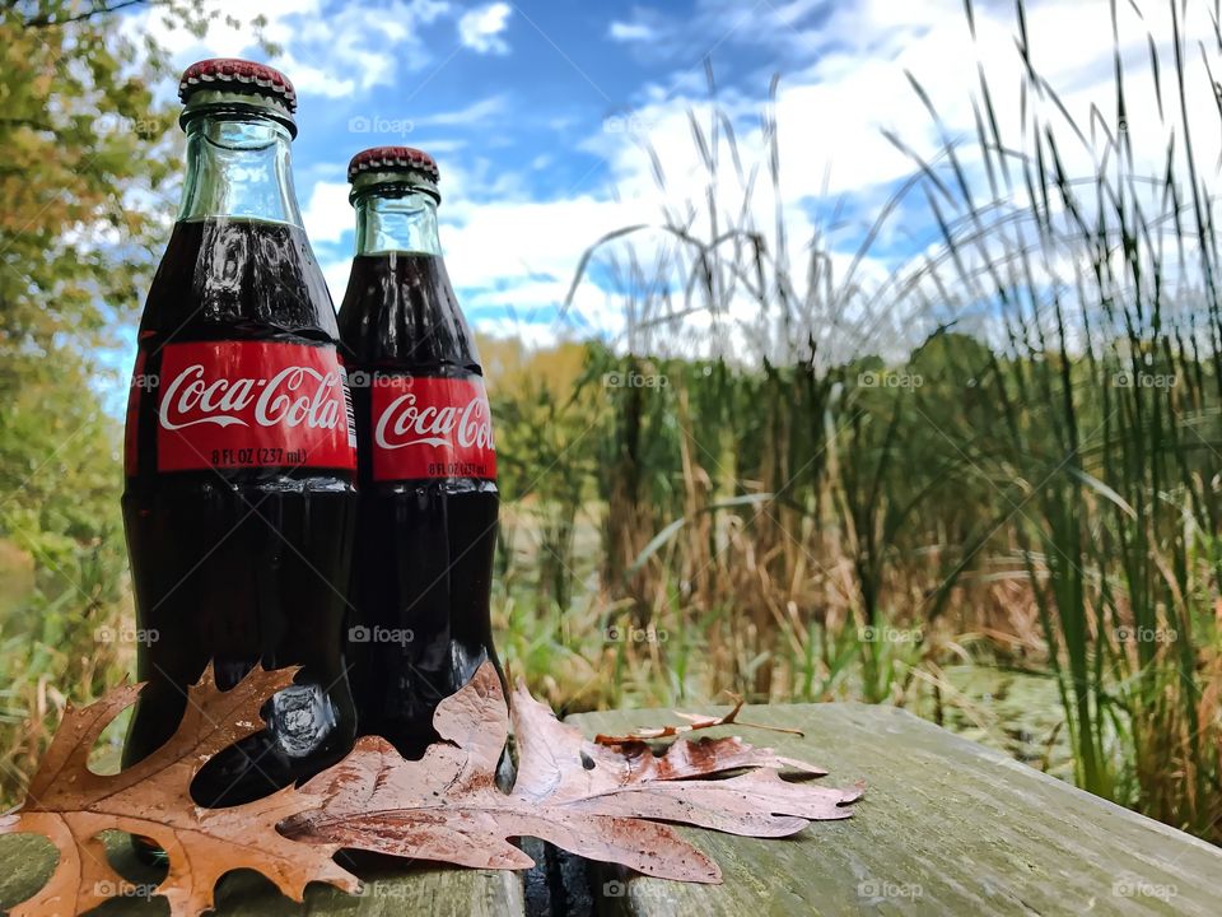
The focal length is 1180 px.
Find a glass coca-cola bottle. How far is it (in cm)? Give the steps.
Pixel: (241, 447)
Edges: (231, 60), (246, 799)
Apparent size = sqrt((246 - 231)**2 + (799 - 60)**2) = 739 px
Physical size ~ 19.0 cm
Depth = focal length * physical size / apparent size = 1180 * 19.0 / 739 = 30.3 cm
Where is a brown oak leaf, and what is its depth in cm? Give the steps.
Pixel: (551, 791)
Edges: (302, 791), (857, 796)
Apparent size = sqrt((857 - 302)**2 + (796 - 791)**2) = 555 px
Physical size ~ 13.3 cm
Depth = focal length * physical size / apparent size = 1180 * 13.3 / 555 = 28.3 cm
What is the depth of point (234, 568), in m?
0.30
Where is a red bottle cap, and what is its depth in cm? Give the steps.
Pixel: (237, 79)
Edges: (182, 74), (295, 91)
Apparent size = sqrt((295 - 182)**2 + (91 - 74)**2) = 114 px
Physical size ~ 3.0 cm
Depth = focal length * physical size / apparent size = 1180 * 3.0 / 114 = 31.1 cm
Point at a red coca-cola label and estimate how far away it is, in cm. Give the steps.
Pixel: (253, 408)
Edges: (157, 403), (350, 413)
Apparent size = sqrt((350 - 157)**2 + (413 - 403)**2) = 193 px
Physical size ~ 4.9 cm
Depth = focal length * physical size / apparent size = 1180 * 4.9 / 193 = 30.0 cm
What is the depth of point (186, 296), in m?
0.31
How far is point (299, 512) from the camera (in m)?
0.30
